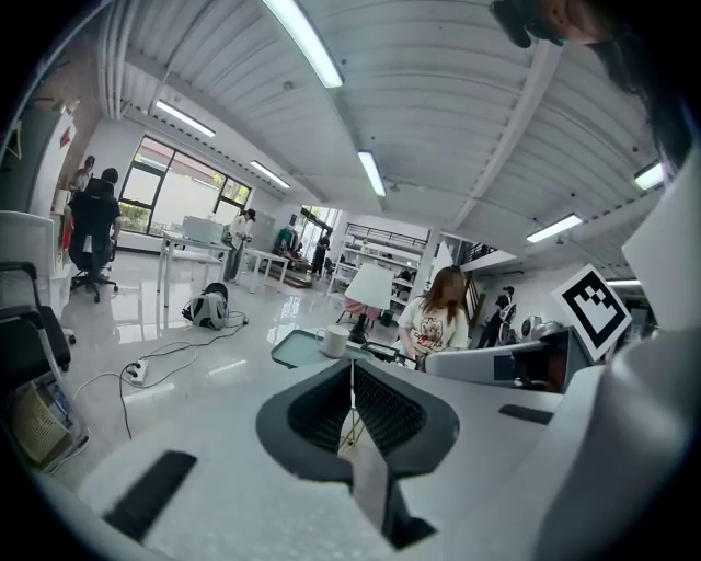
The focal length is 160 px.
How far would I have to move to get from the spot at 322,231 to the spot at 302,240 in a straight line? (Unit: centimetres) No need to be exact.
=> About 71 centimetres
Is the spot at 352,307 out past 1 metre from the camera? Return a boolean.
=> True
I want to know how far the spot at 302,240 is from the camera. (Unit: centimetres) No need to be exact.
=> About 524 centimetres
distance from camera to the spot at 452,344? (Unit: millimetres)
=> About 1073 millimetres
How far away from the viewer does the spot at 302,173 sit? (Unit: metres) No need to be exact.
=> About 3.52 metres
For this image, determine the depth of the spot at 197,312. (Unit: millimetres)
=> About 1245 millimetres
